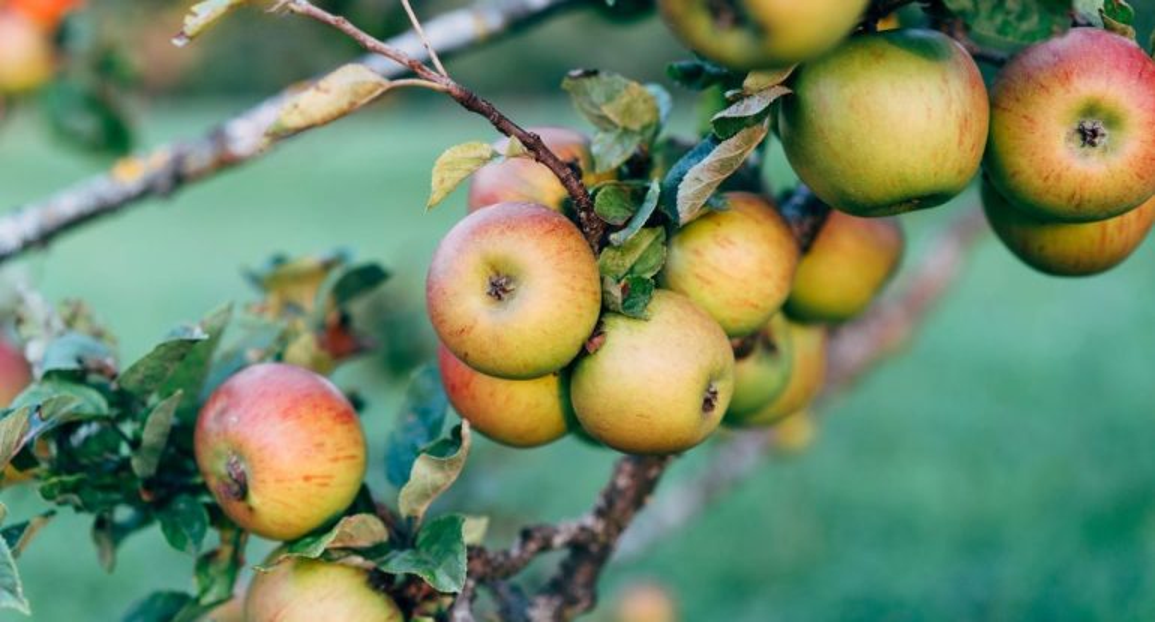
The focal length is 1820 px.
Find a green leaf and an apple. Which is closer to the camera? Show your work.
Green leaf: pixel (416, 423), depth ≈ 73.3 cm
Apple: pixel (887, 122), depth ≈ 60.6 cm
Compare the depths: 60.6 < 73.3
Closer: apple
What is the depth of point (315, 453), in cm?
67.4
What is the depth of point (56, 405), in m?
0.663
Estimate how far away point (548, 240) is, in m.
0.621
